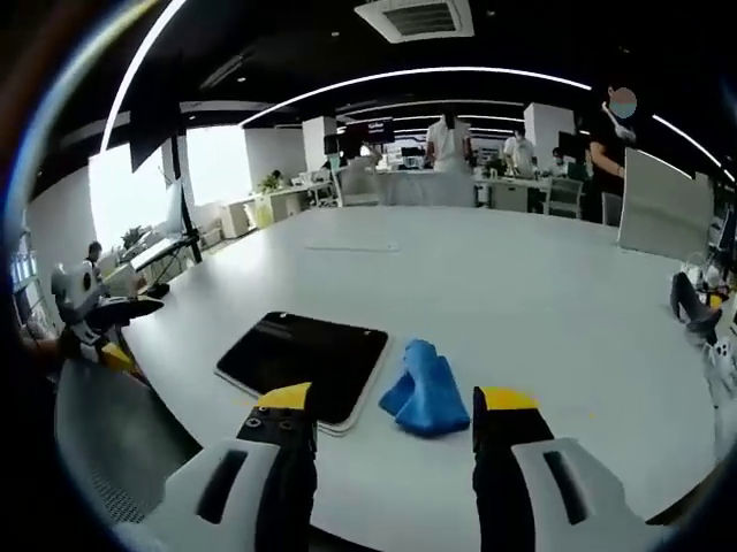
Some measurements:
Q: What's the camera depth reading for the cloth seen at (427, 390)? Reply in plain English.
A: 0.7 feet or so.
Q: depth of the spot at (213, 113)
Reply in plain English.
A: 10.7 feet, roughly.
Q: What distance separates the spot at (382, 304) from the camera? Reply in plain English.
A: 1.3 feet, roughly.
Q: How far off is the spot at (336, 323) from whoever took this picture? Reply in plain English.
A: That's 1.2 feet.
Q: Checking: how far is the spot at (462, 150) from my camera right now? Reply in plain English.
A: Estimated at 6.6 feet.
Q: Please report the distance between the lens and the spot at (200, 366). Reply in plain English.
A: About 0.9 feet.
